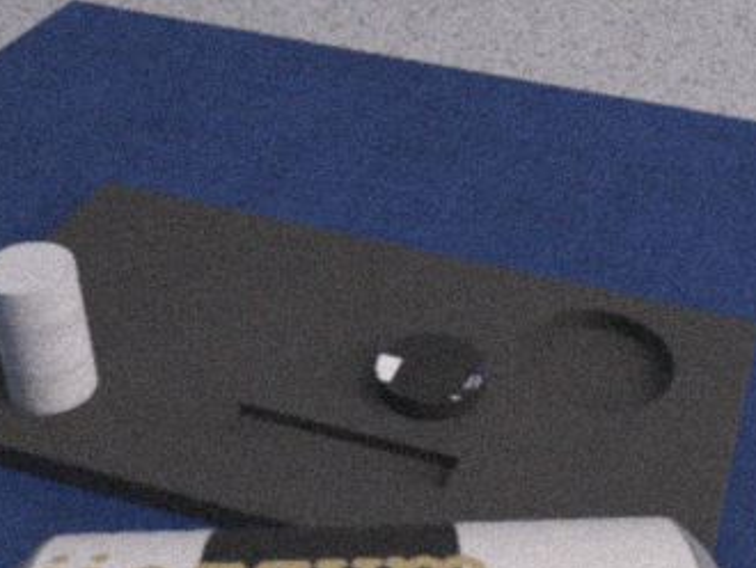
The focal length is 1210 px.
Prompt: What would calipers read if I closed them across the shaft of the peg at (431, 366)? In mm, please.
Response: 28

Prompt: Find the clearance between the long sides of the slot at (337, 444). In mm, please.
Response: 11

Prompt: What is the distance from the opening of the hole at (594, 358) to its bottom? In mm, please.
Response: 7

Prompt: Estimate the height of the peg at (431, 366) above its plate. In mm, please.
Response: 6

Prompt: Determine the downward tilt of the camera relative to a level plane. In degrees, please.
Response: 37

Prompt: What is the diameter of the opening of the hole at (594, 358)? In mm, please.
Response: 43

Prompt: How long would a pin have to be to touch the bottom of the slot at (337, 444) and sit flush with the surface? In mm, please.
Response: 4

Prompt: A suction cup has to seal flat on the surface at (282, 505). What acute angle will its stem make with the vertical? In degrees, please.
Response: 1

